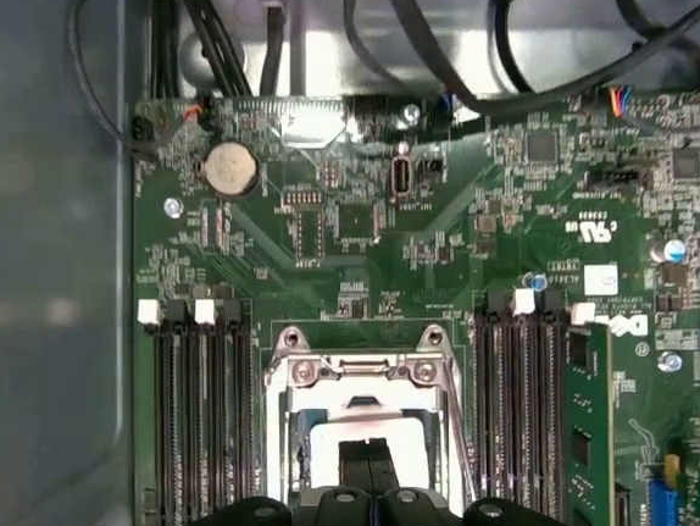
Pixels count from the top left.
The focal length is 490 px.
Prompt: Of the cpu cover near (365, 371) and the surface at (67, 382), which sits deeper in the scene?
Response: cpu cover near (365, 371)

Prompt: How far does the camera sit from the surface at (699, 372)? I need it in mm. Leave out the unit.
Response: 192

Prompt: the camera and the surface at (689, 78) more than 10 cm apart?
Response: Yes

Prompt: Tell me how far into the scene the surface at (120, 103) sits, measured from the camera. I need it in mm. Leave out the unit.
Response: 183

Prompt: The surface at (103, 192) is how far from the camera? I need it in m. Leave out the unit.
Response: 0.172

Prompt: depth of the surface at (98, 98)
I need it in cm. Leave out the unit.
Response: 16.8

